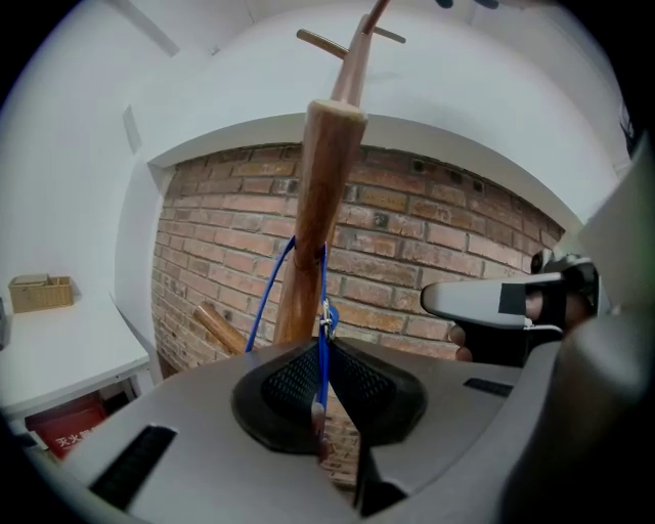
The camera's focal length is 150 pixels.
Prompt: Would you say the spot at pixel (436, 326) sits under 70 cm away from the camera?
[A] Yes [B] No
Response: A

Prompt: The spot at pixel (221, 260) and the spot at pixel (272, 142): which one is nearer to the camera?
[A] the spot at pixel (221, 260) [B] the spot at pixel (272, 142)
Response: B

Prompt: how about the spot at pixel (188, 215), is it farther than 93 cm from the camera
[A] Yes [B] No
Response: B

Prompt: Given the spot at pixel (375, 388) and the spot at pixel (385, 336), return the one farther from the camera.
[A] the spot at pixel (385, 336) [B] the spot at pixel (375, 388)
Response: A

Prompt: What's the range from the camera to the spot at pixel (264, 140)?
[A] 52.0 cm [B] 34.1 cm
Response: B

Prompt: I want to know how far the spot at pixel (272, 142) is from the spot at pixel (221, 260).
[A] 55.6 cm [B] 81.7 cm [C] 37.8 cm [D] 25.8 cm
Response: C

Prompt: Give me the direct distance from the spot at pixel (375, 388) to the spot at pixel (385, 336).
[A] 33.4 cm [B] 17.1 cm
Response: A

